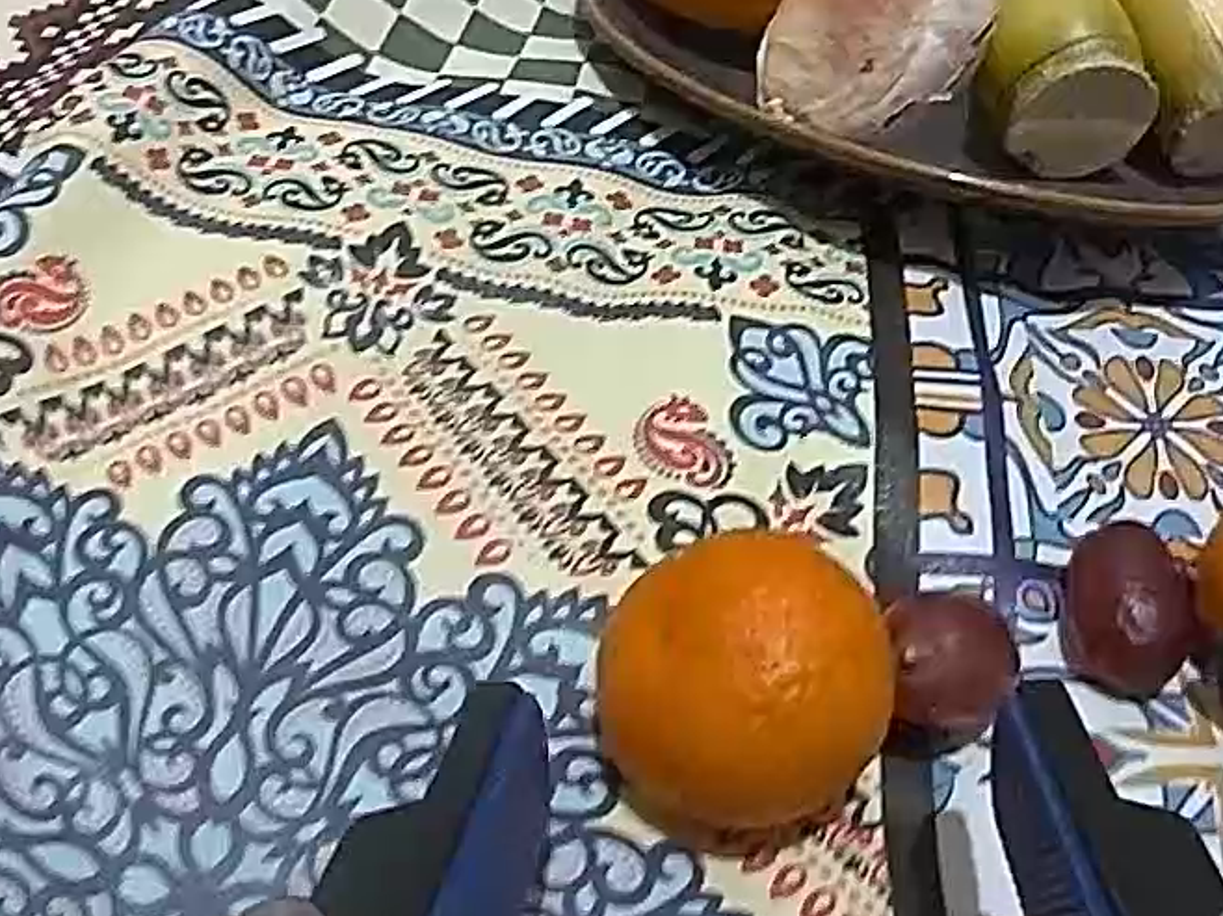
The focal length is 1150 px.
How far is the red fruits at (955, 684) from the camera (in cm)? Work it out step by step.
True size ≈ 2.0 cm
Opposite edges: (949, 591), (960, 741)
Size in the image = √((960 - 949)² + (741 - 591)²) = 150 px
Distance from the camera = focal length × true size / size in the image = 1150 × 2.0 / 150 = 15.3 cm
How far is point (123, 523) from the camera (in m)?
0.141
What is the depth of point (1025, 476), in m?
0.185
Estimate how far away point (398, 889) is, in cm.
8.3
